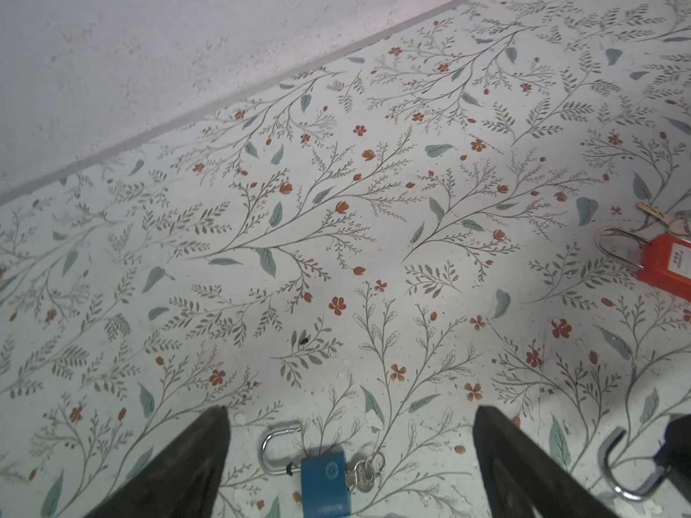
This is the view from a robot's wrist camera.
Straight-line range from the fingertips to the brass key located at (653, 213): 0.355 m.
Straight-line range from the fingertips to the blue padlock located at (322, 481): 0.164 m.
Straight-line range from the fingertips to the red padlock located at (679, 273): 0.309 m.
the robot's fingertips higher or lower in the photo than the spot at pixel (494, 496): Higher.
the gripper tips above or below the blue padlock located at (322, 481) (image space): Above.
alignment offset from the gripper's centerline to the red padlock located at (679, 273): Right: 0.272 m / down: 0.030 m.
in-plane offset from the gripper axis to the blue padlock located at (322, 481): Left: 0.019 m / down: 0.151 m.
